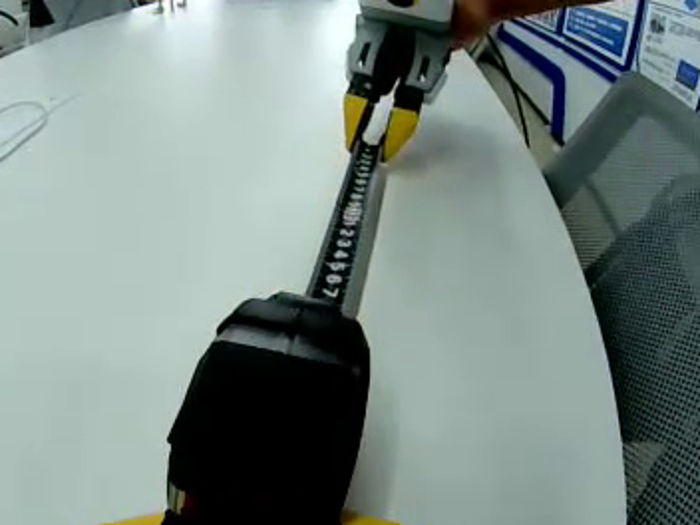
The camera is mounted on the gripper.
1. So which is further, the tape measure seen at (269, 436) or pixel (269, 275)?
pixel (269, 275)
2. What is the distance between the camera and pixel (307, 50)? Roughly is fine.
66 centimetres
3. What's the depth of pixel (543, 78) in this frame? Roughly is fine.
291 centimetres
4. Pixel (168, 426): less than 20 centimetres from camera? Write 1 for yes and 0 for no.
1
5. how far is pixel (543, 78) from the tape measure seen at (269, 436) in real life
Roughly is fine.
361 centimetres
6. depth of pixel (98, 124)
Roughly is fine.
38 centimetres
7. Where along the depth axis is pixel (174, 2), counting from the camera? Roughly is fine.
125 centimetres
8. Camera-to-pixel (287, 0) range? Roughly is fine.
133 centimetres
